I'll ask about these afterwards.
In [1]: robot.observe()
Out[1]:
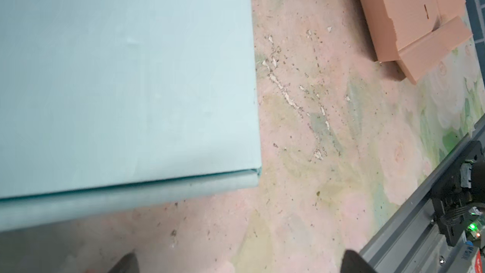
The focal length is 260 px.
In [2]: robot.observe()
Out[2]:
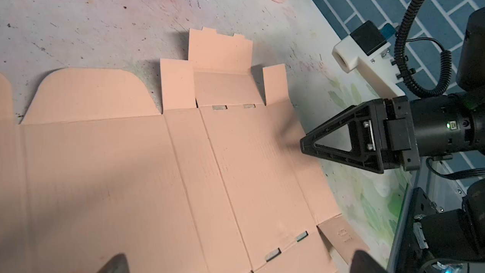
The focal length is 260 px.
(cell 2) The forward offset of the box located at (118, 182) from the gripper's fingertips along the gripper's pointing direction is 9.0 cm.
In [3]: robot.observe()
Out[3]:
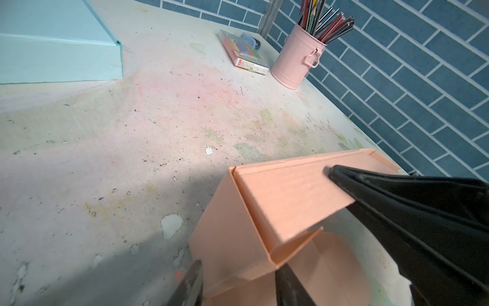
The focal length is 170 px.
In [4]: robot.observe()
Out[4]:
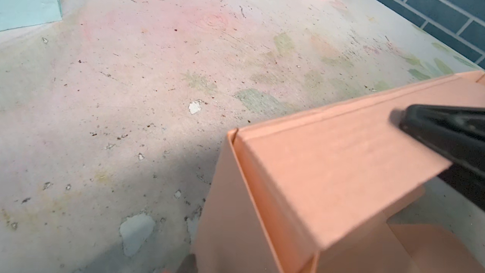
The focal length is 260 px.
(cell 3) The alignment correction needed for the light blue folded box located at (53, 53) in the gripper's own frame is 18.4 cm to the left and 10.7 cm up.
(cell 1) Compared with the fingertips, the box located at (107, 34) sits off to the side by 4.6 cm to the left.
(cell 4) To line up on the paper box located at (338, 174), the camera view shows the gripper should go up.
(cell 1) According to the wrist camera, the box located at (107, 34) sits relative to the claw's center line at 7.0 cm up.
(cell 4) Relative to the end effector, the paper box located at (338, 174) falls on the right.
